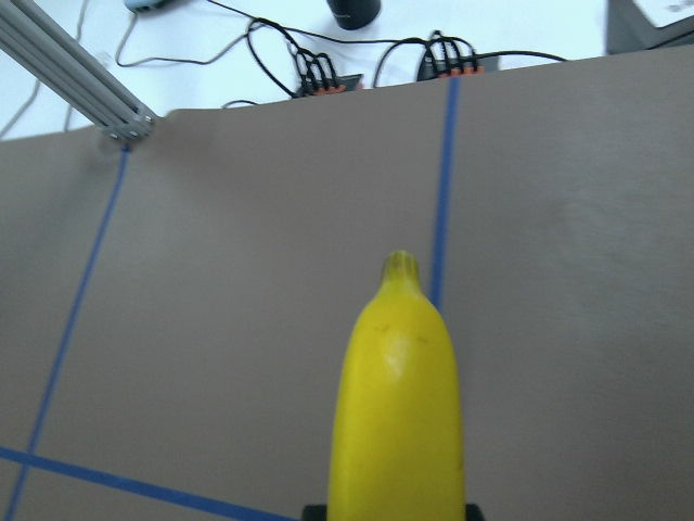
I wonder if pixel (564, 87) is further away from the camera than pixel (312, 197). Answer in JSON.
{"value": false}
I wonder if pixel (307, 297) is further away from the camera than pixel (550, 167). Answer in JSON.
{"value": true}
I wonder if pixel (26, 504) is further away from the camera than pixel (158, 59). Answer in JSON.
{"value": false}
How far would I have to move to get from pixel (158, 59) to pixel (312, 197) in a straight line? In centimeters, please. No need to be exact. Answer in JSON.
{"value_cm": 60}
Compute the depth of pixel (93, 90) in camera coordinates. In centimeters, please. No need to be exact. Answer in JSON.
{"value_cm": 54}
